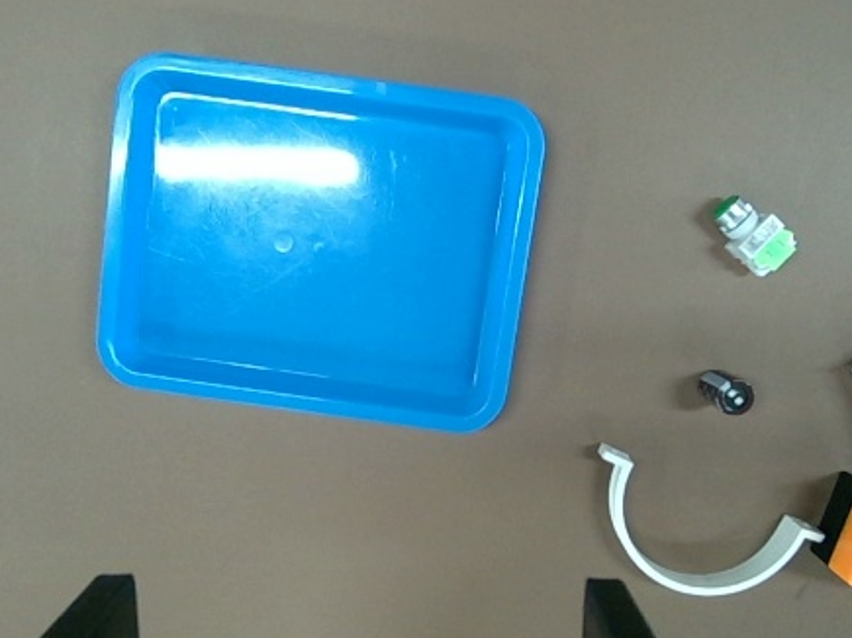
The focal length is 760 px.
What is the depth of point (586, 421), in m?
0.638
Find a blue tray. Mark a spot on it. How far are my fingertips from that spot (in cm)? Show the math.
Where the fingertips would meet: at (360, 622), depth ≈ 16.4 cm
Blue tray: at (320, 233), depth ≈ 62.0 cm
Forward = object depth − fingertip depth = 62.0 − 16.4 = 45.6 cm
Right of the fingertips ≈ -6.1 cm
Down from the fingertips ≈ -14.5 cm
Straight-line distance = √(forward² + right² + down²) = √(45.6² + (-6.1)² + (-14.5)²) = 48.2 cm
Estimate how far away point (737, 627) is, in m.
0.660
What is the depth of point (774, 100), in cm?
59.8
